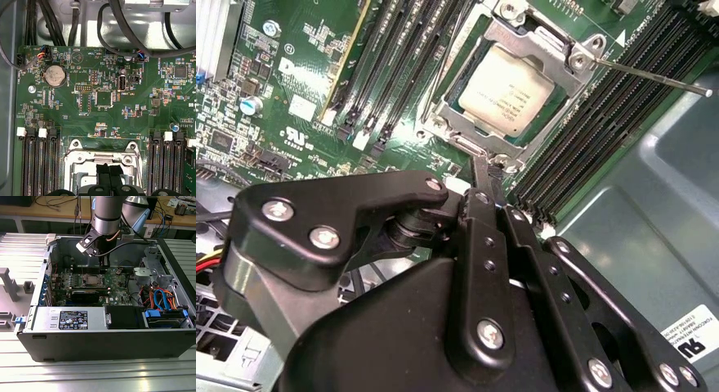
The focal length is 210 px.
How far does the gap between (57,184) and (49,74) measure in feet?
0.358

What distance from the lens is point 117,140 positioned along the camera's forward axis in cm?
21.0

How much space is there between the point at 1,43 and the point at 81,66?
7.6cm

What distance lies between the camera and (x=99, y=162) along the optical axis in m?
0.204

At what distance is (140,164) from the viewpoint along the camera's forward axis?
0.208 meters

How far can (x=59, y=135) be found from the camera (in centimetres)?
21.0

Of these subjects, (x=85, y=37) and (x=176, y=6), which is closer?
(x=176, y=6)

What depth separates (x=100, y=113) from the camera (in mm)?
210

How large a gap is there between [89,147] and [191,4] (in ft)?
0.600

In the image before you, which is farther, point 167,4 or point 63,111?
point 63,111

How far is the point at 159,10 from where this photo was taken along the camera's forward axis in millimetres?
135

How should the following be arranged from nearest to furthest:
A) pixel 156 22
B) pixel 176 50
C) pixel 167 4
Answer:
pixel 167 4 → pixel 176 50 → pixel 156 22

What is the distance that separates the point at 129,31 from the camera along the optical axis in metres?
0.152

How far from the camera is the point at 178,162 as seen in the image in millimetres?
205

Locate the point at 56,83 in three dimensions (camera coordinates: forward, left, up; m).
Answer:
(0.205, 0.040, 0.014)

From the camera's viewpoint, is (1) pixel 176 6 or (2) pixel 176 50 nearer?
(1) pixel 176 6

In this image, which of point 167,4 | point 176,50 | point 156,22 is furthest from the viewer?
point 156,22

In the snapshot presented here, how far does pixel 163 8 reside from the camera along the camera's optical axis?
13.2 centimetres

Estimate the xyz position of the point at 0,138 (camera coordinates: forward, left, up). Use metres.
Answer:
(0.191, 0.088, -0.037)

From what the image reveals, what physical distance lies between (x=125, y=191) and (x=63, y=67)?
0.133 m

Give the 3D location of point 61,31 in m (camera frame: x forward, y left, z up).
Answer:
(0.226, 0.039, 0.072)

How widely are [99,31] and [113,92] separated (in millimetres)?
66

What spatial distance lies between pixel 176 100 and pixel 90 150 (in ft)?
0.316
